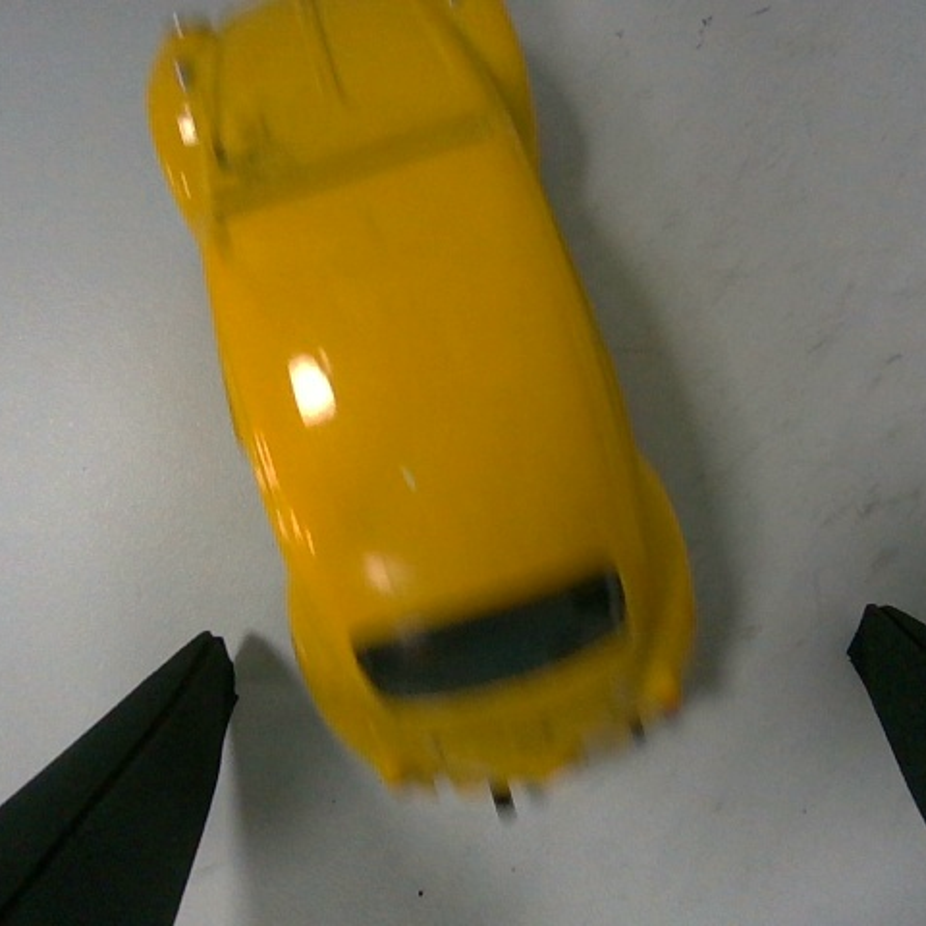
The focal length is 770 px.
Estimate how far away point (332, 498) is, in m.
0.076
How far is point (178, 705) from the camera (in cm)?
8.3
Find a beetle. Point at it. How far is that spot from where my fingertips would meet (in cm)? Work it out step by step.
Where the fingertips would meet: at (510, 644), depth ≈ 10.0 cm
Beetle: at (431, 425), depth ≈ 7.4 cm
Forward = object depth − fingertip depth = 7.4 − 10.0 = -2.6 cm
Right of the fingertips ≈ -1.0 cm
Down from the fingertips ≈ -2.7 cm
Total distance = √(forward² + right² + down²) = √((-2.6)² + (-1.0)² + (-2.7)²) = 3.9 cm
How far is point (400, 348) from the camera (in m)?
0.075
